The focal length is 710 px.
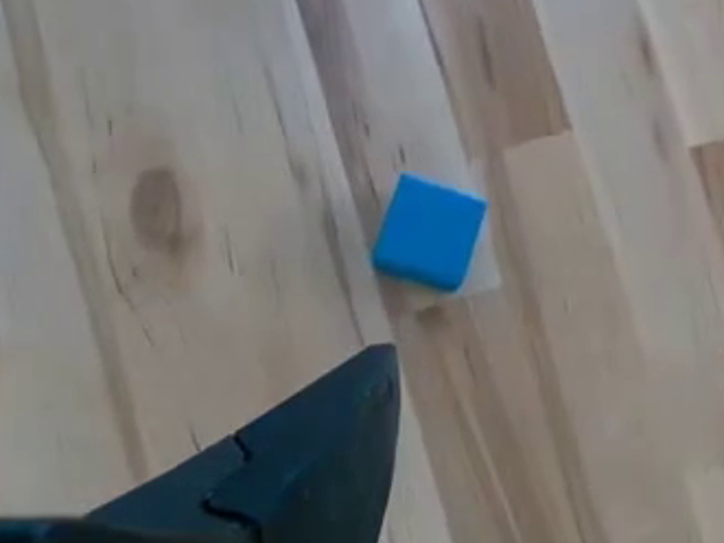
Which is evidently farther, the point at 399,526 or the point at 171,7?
the point at 171,7

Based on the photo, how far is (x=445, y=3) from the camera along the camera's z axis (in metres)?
0.27

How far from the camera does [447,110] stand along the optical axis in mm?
268

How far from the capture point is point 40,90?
27.3cm

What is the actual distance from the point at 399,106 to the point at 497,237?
62mm

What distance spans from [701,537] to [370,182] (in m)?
0.18

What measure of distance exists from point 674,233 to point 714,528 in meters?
0.11

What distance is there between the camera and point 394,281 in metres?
0.26

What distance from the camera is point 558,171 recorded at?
26.4 centimetres

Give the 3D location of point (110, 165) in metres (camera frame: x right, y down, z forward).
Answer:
(-0.085, -0.037, 0.269)

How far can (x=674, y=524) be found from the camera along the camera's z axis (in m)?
0.25

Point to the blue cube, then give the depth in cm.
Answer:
[429, 230], 23.3 cm

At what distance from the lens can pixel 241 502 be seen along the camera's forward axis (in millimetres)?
65

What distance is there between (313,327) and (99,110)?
10.7cm

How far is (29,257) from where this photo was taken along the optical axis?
0.27 m

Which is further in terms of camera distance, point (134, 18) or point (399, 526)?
point (134, 18)

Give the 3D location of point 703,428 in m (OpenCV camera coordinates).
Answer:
(0.128, 0.060, 0.251)
